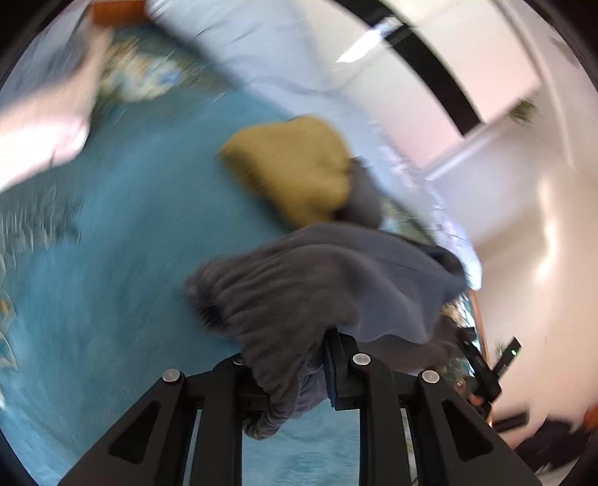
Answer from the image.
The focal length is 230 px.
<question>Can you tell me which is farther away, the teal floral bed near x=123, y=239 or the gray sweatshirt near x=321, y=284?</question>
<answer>I'd go with the teal floral bed.</answer>
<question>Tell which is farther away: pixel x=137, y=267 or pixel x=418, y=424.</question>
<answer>Looks like pixel x=137, y=267.</answer>
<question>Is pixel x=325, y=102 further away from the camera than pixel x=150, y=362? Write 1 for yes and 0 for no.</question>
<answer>1</answer>
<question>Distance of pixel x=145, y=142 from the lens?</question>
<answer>Looks like 0.234 meters.</answer>
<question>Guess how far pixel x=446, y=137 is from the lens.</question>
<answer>1.363 meters, roughly.</answer>
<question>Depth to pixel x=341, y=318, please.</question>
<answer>Depth: 0.096 meters.</answer>
